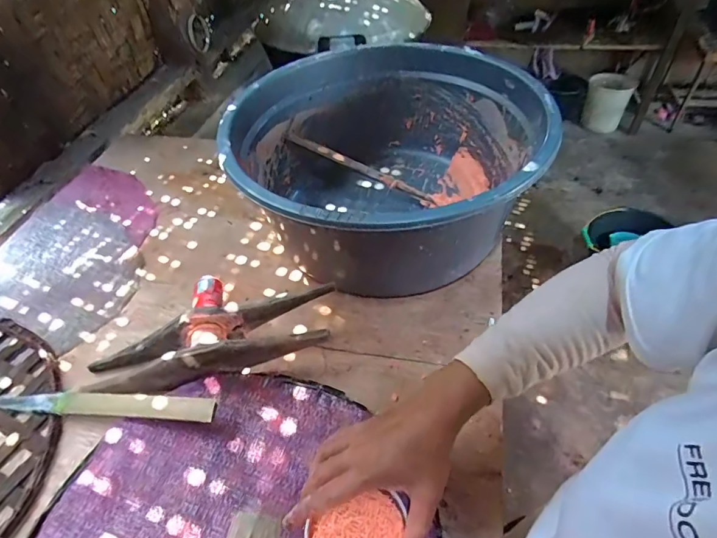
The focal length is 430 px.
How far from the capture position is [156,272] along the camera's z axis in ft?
2.037

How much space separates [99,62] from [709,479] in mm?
1217

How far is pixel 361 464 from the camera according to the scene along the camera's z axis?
0.345 m

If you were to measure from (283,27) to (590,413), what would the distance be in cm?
141.1

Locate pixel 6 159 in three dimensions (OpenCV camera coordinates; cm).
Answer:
(-65.7, -20.4, 80.6)

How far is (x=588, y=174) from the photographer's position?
7.340 ft

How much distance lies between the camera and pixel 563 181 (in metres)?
2.179

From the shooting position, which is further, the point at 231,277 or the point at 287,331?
the point at 231,277

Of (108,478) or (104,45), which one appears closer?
(108,478)

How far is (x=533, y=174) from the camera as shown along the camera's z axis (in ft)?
1.444

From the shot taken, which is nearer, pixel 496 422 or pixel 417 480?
pixel 417 480

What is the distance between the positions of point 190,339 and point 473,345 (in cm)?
30.9

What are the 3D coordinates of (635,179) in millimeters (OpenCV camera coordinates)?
(1412, -458, 2205)

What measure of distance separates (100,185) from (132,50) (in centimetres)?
51.0

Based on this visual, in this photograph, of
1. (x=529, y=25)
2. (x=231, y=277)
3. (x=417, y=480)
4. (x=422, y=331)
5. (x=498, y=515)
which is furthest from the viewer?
(x=529, y=25)

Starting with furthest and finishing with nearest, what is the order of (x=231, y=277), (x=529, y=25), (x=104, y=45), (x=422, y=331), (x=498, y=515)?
(x=529, y=25), (x=104, y=45), (x=231, y=277), (x=422, y=331), (x=498, y=515)

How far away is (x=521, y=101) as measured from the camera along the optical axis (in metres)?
0.573

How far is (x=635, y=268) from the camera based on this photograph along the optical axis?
323 millimetres

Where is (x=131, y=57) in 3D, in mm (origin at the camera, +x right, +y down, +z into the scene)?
(-561, -522, 1066)

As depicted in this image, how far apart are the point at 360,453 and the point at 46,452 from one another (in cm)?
32.5

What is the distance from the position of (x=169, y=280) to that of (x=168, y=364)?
19.7 cm

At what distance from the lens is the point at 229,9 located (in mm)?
1402

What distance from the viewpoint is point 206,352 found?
0.448 meters
